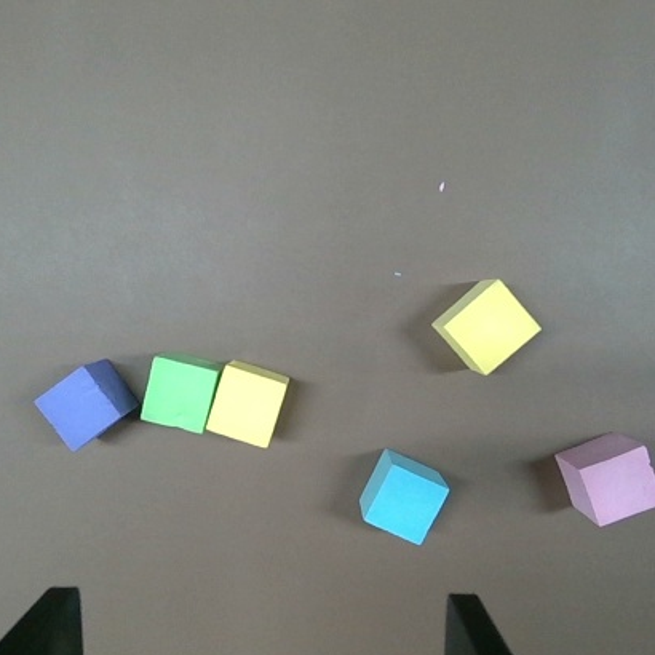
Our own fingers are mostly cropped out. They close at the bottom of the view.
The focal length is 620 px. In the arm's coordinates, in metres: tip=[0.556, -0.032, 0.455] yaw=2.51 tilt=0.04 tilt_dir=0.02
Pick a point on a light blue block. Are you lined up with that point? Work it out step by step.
Light blue block: at (403, 496)
Going straight down, the gripper lands at: (307, 400)
Error right in the picture ~ 0.088 m
Error up in the picture ~ -0.083 m
Picture right, in the arm's axes = (cos(yaw), sin(yaw)) = (cos(2.51), sin(2.51)) = (-0.807, 0.590)
Picture up, in the arm's axes = (-sin(yaw), cos(yaw)) = (-0.590, -0.807)
Move = error right * picture right + error up * picture up = 0.088 * (-0.807, 0.590) + (-0.083) * (-0.590, -0.807) = (-0.022, 0.119) m
New position = tip + move = (0.556, -0.032) + (-0.022, 0.119) = (0.534, 0.087) m
Distance to move = sqrt((-0.022)**2 + 0.119**2) = 0.121 m
Lined up (within 0.02 m)? 0.121 >= 0.02, so no
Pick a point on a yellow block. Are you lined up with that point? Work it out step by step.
Yellow block: at (251, 392)
Going straight down, the gripper lands at: (307, 400)
Error right in the picture ~ -0.050 m
Error up in the picture ~ 0.017 m
Picture right, in the arm's axes = (cos(yaw), sin(yaw)) = (cos(2.51), sin(2.51)) = (-0.807, 0.590)
Picture up, in the arm's axes = (-sin(yaw), cos(yaw)) = (-0.590, -0.807)
Move = error right * picture right + error up * picture up = -0.050 * (-0.807, 0.590) + 0.017 * (-0.590, -0.807) = (0.030, -0.043) m
New position = tip + move = (0.556, -0.032) + (0.030, -0.043) = (0.586, -0.075) m
Distance to move = sqrt(0.030**2 + (-0.043)**2) = 0.052 m
Lined up (within 0.02 m)? 0.052 >= 0.02, so no
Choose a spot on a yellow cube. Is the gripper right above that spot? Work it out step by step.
Yellow cube: at (488, 326)
Going straight down, the gripper lands at: (307, 400)
Error right in the picture ~ 0.163 m
Error up in the picture ~ 0.072 m
Picture right, in the arm's axes = (cos(yaw), sin(yaw)) = (cos(2.51), sin(2.51)) = (-0.807, 0.590)
Picture up, in the arm's axes = (-sin(yaw), cos(yaw)) = (-0.590, -0.807)
Move = error right * picture right + error up * picture up = 0.163 * (-0.807, 0.590) + 0.072 * (-0.590, -0.807) = (-0.174, 0.038) m
New position = tip + move = (0.556, -0.032) + (-0.174, 0.038) = (0.382, 0.006) m
Distance to move = sqrt((-0.174)**2 + 0.038**2) = 0.178 m
Lined up (within 0.02 m)? 0.178 >= 0.02, so no
